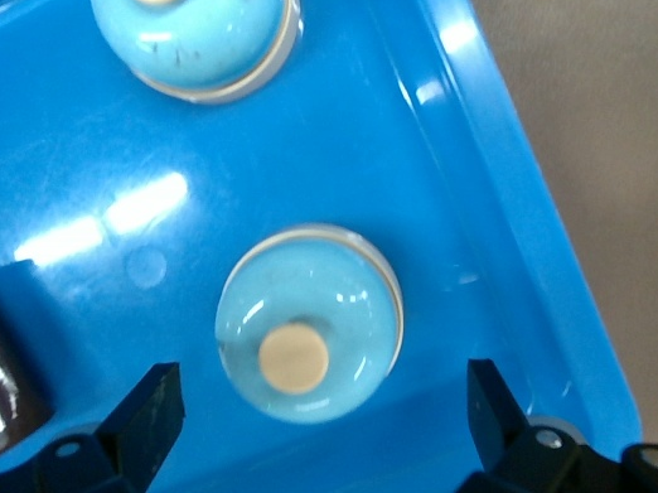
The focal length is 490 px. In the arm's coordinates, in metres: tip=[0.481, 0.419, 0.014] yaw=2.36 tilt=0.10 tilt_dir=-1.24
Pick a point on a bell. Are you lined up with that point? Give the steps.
Bell: pixel (309, 324)
Going straight down, the gripper lands at: (323, 370)
Offset right in the picture ≈ 0.000 m
Offset up in the picture ≈ 0.024 m
Picture right, in the arm's axes = (cos(yaw), sin(yaw)) = (cos(2.36), sin(2.36)) = (-0.710, 0.704)
Picture up, in the arm's axes = (-sin(yaw), cos(yaw)) = (-0.704, -0.710)
Move = offset right × picture right + offset up × picture up = 0.000 × (-0.710, 0.704) + 0.024 × (-0.704, -0.710) = (-0.017, -0.017) m
New position = tip + move = (0.481, 0.419) + (-0.017, -0.017) = (0.464, 0.402) m
Distance to move = √((-0.017)² + (-0.017)²) = 0.024 m
Lined up (within 0.02 m)? 0.024 ≥ 0.02, so no
